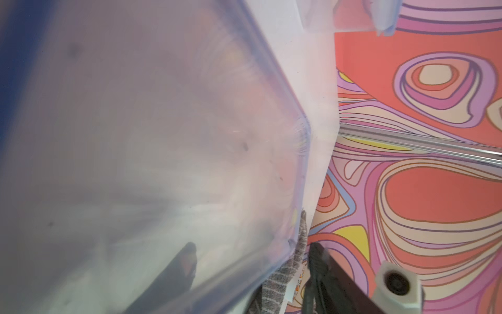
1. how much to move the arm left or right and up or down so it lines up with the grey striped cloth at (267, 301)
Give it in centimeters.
right 2.2, down 20.2
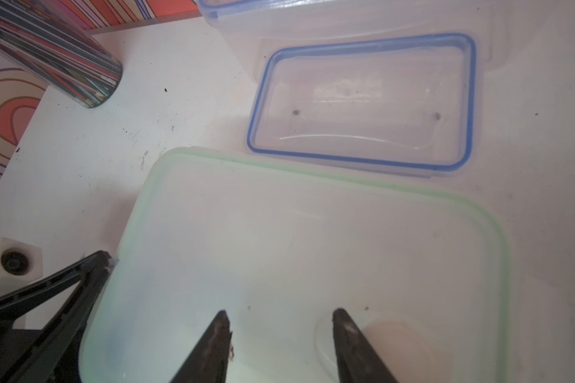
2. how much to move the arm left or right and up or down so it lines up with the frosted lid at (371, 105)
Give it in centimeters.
right 7.7, up 6.3
